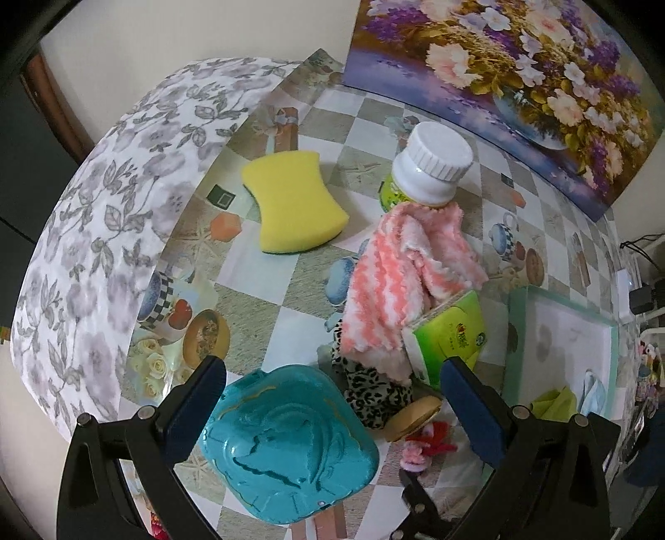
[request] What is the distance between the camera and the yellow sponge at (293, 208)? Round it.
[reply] Approximately 0.20 meters.
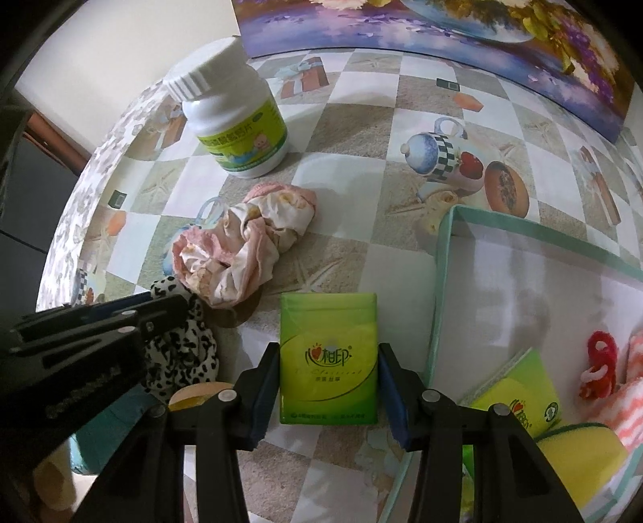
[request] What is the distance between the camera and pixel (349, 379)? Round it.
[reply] Approximately 0.10 meters.
